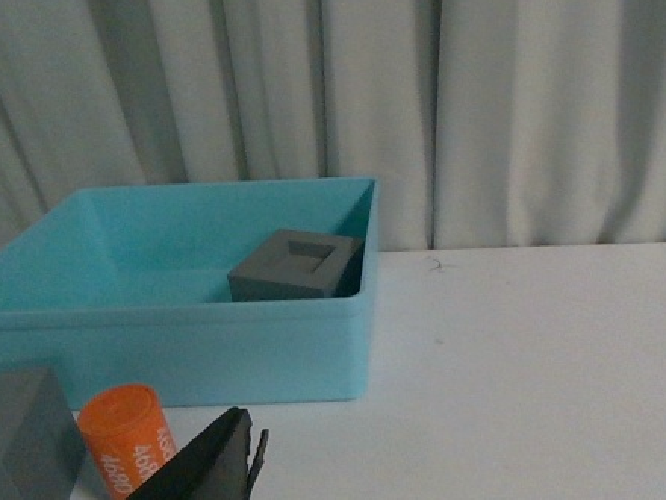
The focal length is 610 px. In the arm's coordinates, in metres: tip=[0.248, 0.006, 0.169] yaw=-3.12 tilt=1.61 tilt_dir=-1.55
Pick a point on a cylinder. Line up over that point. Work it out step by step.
Cylinder: at (126, 437)
Going straight down, the gripper lands: below the image
Gap right in the image: about -0.188 m
Gap up in the image: about 0.191 m
Image right, in the arm's axes = (cos(yaw), sin(yaw)) = (cos(-3.12), sin(-3.12)) = (-1.000, -0.022)
Image up, in the arm's axes = (-sin(yaw), cos(yaw)) = (0.022, -1.000)
Move = gap right * image right + gap up * image up = -0.188 * (-1.000, -0.022) + 0.191 * (0.022, -1.000) = (0.192, -0.187) m
Goal = tip + move = (0.248, 0.006) + (0.192, -0.187) = (0.440, -0.181) m
Length of the move = sqrt(0.192^2 + (-0.187)^2) = 0.268 m
Lined up before the move (within 0.02 m)? 0.268 >= 0.02, so no
